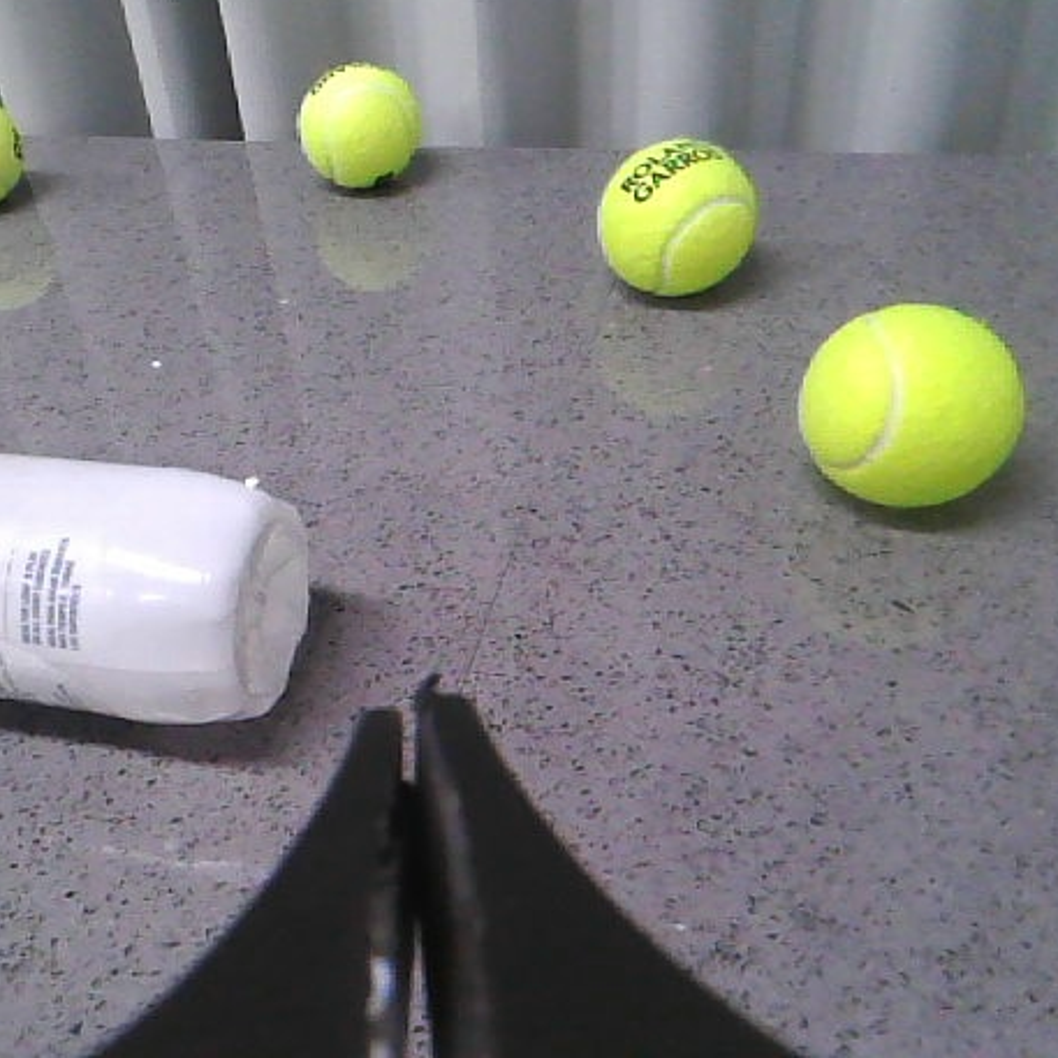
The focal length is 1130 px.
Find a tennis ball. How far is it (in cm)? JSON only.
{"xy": [908, 397], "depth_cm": 34.7}
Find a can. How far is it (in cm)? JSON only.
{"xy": [112, 589], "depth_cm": 27.6}
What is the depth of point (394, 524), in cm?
39.7
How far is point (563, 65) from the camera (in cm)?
64.7
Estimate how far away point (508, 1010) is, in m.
0.065
